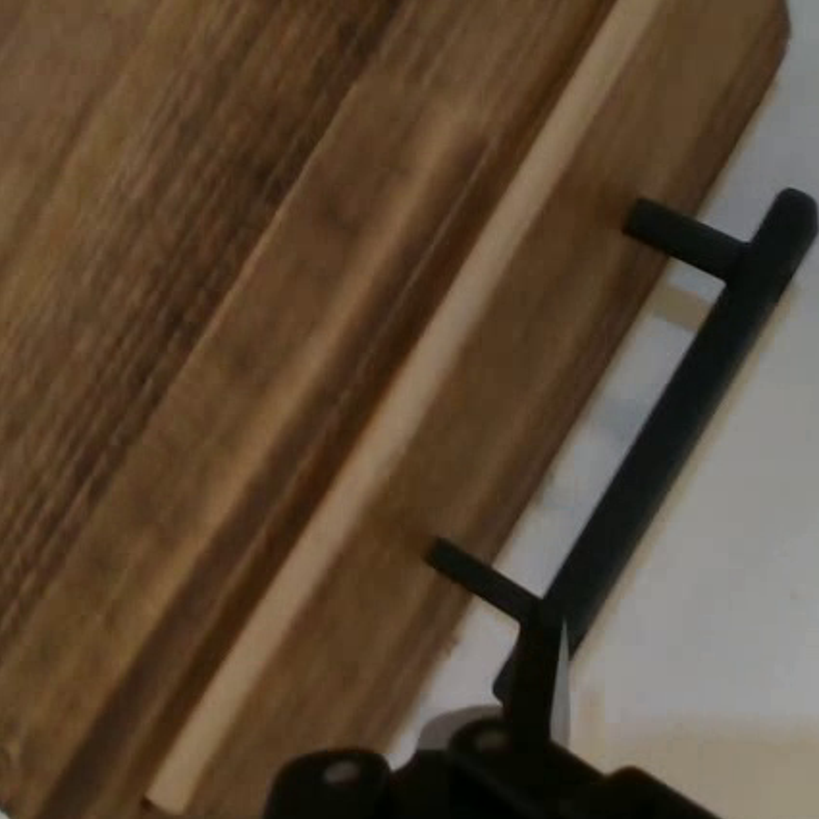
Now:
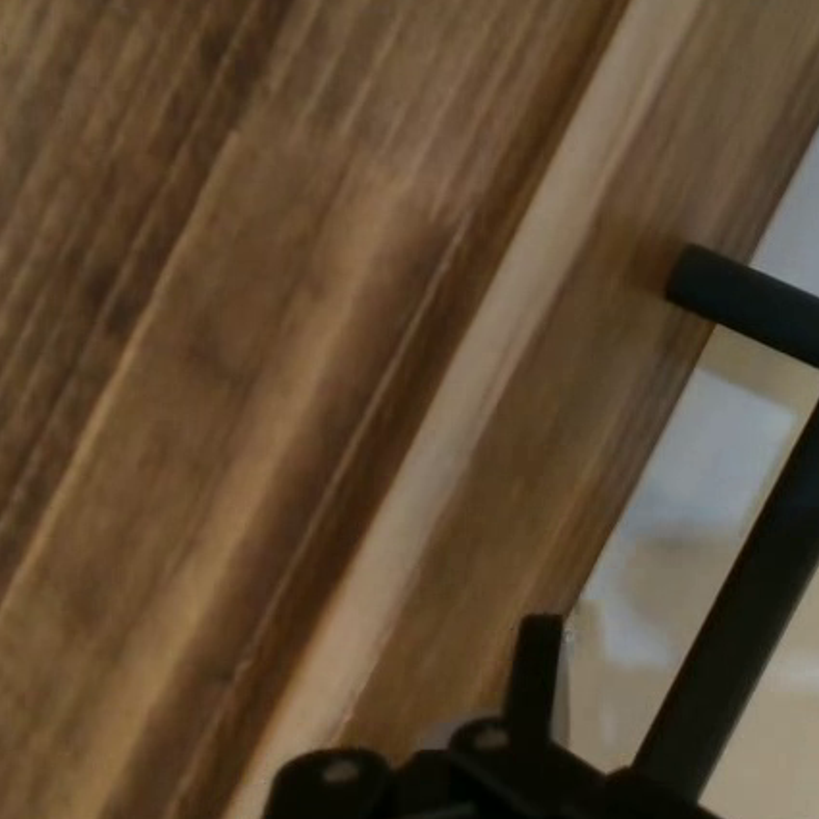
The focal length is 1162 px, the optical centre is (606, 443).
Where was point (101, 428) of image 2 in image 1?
[259, 257]
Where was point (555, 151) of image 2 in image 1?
[555, 101]
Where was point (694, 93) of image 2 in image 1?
[644, 83]
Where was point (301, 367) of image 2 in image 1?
[391, 219]
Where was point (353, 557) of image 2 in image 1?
[413, 342]
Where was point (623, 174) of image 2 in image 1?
[596, 122]
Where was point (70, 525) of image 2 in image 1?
[234, 314]
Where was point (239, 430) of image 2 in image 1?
[349, 256]
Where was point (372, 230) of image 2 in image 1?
[441, 139]
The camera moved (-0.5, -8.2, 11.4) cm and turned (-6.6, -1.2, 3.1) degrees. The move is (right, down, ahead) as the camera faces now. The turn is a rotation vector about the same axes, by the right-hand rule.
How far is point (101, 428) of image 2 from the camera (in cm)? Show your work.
Match in image 1: (259, 257)
Lens distortion: small
Without the rotation = (259, 257) rotated by (6.6, 1.2, -3.1) degrees = (264, 137)
Parallax in y = 137 − 428 = -291 px
Pixels from centre = 137 − 443 = -306 px
Depth = (focal length × move down − pixels from centre × move ahead) / parallax = (1162 × (-8.2) − (-306) × 11.4) / (-291) = (-9528.4 − (-3488.4)) / (-291) = -6040 / (-291) = 20.8 cm
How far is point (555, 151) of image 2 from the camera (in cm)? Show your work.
Match in image 1: (555, 101)
Lens distortion: small
Without the rotation = (555, 101) rotated by (6.6, 1.2, -3.1) degrees = (555, -47)
Parallax in y = -47 − 151 = -198 px
Pixels from centre = -47 − 443 = -490 px
Depth = (focal length × move down − pixels from centre × move ahead) / parallax = (1162 × (-8.2) − (-490) × 11.4) / (-198) = (-9528.4 − (-5586)) / (-198) = -3942.4 / (-198) = 19.9 cm
